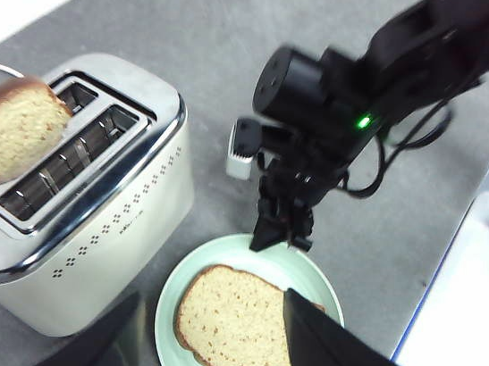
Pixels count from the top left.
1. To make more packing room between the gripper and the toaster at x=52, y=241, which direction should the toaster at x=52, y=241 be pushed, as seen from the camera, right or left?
left
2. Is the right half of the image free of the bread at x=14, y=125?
yes
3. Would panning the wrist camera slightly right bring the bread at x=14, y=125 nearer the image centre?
no
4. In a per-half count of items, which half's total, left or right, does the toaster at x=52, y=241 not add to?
right
